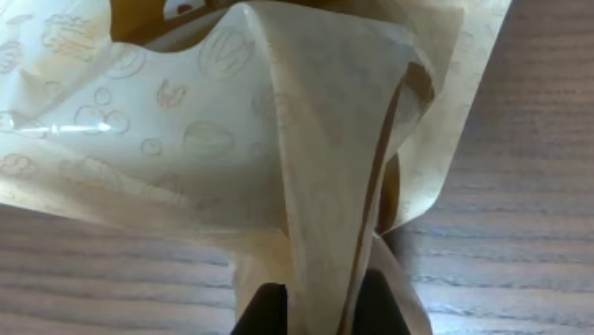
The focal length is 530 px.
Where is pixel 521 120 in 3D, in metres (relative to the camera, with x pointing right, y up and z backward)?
(0.072, 0.015, -0.169)

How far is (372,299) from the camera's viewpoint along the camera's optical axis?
0.09 meters

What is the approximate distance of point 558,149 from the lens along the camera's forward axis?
0.17 m

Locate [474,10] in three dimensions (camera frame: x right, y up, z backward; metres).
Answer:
(0.046, 0.040, -0.134)

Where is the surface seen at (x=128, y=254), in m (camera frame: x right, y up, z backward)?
(-0.059, -0.030, -0.189)

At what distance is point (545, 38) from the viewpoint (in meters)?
0.17

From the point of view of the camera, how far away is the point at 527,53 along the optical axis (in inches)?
6.55

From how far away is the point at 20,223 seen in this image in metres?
0.19

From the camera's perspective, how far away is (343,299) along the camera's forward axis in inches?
3.37

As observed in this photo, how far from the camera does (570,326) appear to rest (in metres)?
0.17

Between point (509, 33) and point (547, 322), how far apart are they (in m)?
0.09

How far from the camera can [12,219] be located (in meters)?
0.19

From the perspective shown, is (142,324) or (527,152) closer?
(527,152)

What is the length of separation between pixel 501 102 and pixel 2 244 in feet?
0.60

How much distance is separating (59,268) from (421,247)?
128 millimetres

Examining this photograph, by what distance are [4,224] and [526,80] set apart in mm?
188

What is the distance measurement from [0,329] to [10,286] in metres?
0.02

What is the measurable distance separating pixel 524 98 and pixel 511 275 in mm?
57

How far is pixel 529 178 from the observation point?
17.1 centimetres
